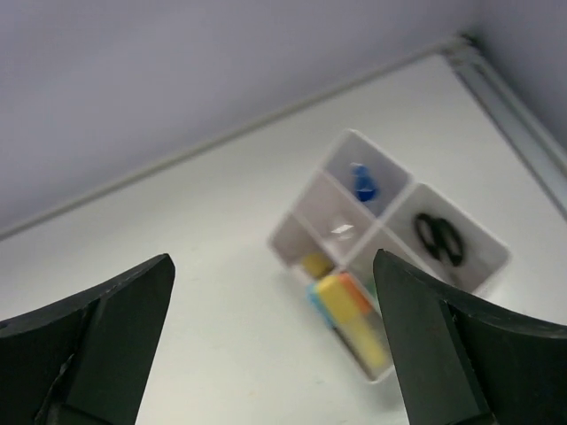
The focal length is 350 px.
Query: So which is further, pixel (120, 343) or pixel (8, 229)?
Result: pixel (8, 229)
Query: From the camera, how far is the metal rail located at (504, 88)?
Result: 48.3 centimetres
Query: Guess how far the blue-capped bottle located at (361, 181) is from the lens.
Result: 33.1 centimetres
